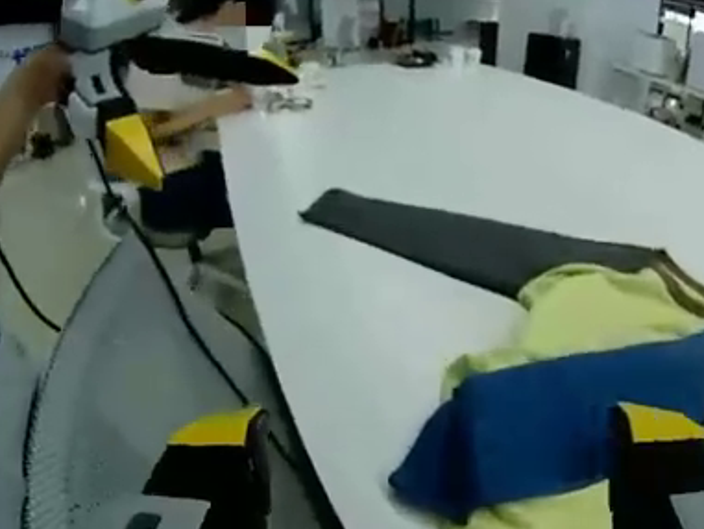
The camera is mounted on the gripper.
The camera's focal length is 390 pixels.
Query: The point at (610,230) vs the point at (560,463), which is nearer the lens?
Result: point at (560,463)
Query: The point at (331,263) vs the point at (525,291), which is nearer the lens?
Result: point at (525,291)
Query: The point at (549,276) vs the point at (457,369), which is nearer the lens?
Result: point at (457,369)
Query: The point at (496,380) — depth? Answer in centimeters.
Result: 25.9
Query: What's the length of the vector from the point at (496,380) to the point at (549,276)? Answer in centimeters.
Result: 16.6
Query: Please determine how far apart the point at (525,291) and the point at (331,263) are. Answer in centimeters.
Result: 21.4
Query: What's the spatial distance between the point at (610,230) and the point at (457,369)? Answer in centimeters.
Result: 32.3
